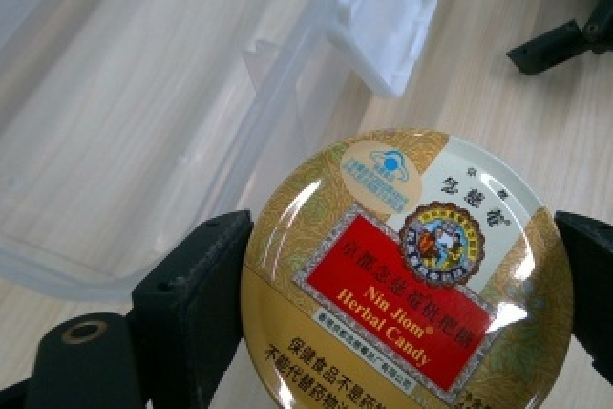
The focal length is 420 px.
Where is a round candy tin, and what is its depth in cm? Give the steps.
Pixel: (407, 289)
Endpoints: (243, 283), (570, 283)
Apparent size = 570 - 243 = 327 px
True size ≈ 6.5 cm
Depth = focal length * true size / apparent size = 420 * 6.5 / 327 = 8.3 cm
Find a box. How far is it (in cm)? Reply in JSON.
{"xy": [149, 90], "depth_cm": 25.3}
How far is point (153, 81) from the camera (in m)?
0.256
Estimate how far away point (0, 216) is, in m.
0.224
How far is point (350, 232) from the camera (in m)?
0.082
